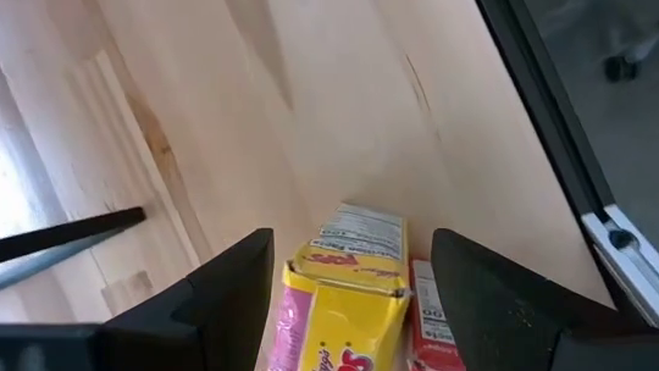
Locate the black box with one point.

not in frame

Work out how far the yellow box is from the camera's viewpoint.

5.5 inches

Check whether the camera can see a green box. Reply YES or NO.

NO

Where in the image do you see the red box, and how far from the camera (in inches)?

x=427, y=334, 6.2 inches

